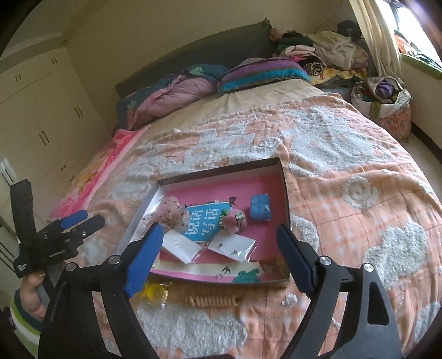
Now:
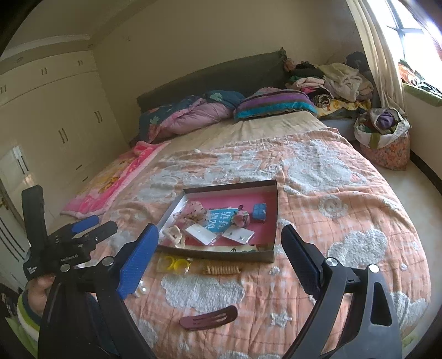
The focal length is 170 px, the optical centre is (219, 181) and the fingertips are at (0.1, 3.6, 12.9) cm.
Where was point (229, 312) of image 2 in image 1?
[227, 357]
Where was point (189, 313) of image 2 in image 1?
[175, 355]
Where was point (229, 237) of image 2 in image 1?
[219, 250]
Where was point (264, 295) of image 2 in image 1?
[276, 336]
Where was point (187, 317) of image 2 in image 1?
out of view
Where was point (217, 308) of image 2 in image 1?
[210, 353]
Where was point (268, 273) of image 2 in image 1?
[280, 304]
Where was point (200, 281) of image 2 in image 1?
[185, 314]
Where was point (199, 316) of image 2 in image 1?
out of view
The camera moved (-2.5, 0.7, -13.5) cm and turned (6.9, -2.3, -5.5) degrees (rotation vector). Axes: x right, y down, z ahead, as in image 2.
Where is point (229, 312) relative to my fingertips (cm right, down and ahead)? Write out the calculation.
Same point in image 1: (227, 357)
Lens distortion: too large to triangulate
Depth ≈ 21.5 cm
Right of the camera ≈ 1.6 cm
Down from the camera ≈ 21.4 cm
From the fingertips = (right, down, depth) - fingertips = (1.6, 21.4, 21.5) - (0.1, 3.6, 12.9) = (1.5, 17.8, 8.6) cm
Between the fingers? no
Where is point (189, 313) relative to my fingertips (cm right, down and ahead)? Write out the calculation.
Same point in image 1: (175, 355)
Lens distortion: too large to triangulate
Depth ≈ 24.3 cm
Right of the camera ≈ -5.8 cm
Down from the camera ≈ 24.8 cm
From the fingertips = (right, down, depth) - fingertips = (-5.8, 24.8, 24.3) - (0.1, 3.6, 12.9) = (-5.9, 21.2, 11.4) cm
Between the fingers? no
